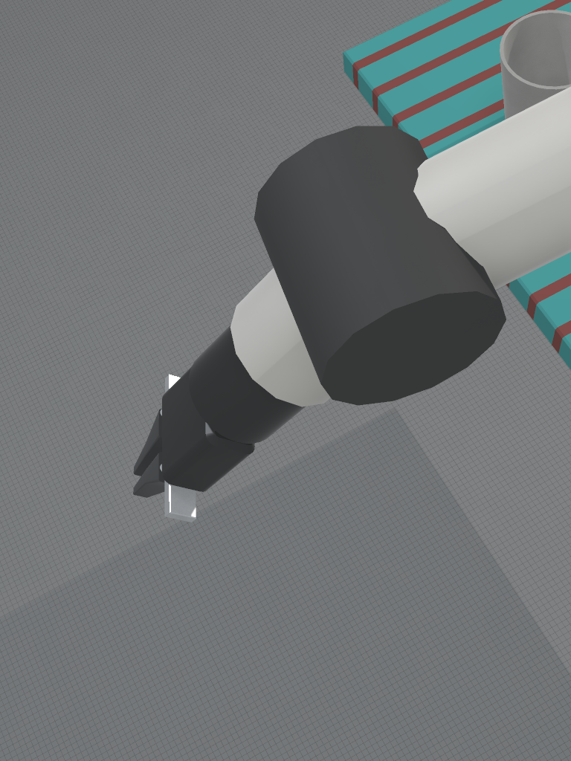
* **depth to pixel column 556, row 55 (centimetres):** 96.6
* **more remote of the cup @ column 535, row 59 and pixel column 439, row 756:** pixel column 439, row 756
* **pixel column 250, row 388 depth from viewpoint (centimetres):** 52.2
